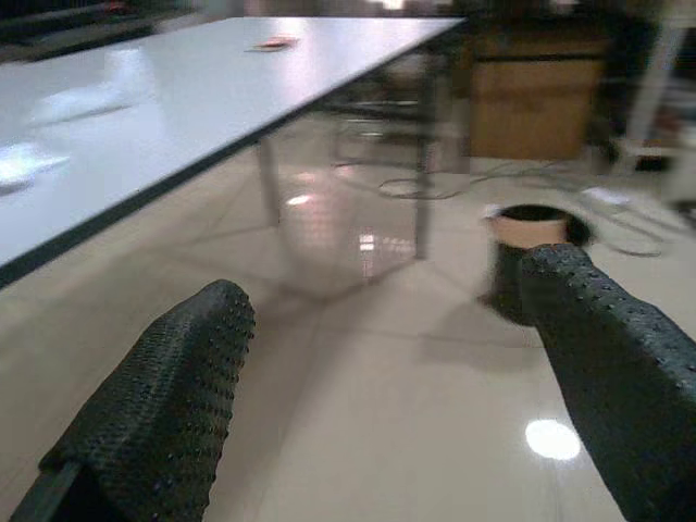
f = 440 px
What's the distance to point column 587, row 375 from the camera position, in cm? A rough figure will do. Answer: 8 cm
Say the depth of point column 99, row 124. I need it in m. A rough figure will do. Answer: 0.54 m
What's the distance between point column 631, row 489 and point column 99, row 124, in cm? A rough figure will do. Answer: 63 cm
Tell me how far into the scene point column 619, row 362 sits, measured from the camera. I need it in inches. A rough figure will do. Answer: 3 in
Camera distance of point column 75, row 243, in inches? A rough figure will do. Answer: 14 in
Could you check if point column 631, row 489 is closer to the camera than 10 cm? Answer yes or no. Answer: yes
